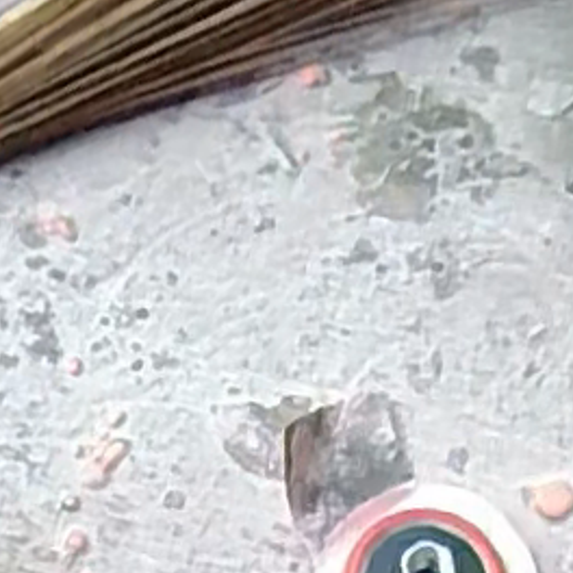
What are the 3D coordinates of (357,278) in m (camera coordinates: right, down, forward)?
(0.034, -0.004, 0.603)

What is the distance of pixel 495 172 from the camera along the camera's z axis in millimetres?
639

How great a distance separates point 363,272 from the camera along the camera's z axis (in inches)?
23.84

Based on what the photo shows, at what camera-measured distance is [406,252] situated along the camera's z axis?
614 millimetres

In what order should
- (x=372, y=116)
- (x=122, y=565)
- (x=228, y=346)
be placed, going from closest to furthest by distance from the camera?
(x=122, y=565), (x=228, y=346), (x=372, y=116)

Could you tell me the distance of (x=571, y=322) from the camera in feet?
1.933

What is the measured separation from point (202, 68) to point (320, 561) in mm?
286

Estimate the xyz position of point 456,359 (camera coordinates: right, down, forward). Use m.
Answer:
(0.080, 0.034, 0.579)

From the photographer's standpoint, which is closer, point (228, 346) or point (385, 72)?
point (228, 346)

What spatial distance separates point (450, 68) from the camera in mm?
681

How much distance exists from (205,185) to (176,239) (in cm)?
3.5

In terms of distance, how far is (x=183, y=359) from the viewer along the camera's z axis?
0.584 m

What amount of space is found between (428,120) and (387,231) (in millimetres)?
75

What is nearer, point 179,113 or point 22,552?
point 22,552

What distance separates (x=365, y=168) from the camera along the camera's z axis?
0.639 metres

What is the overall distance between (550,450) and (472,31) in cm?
25.8

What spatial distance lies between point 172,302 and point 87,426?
0.251ft

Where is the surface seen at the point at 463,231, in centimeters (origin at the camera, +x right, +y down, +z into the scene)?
(8.8, -2.7, 61.9)

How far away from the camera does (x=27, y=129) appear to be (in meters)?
0.655

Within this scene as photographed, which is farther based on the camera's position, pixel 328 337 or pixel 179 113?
pixel 179 113

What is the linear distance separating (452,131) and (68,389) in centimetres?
23.7

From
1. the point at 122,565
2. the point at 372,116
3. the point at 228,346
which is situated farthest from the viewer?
the point at 372,116

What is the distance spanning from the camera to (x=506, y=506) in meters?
0.539
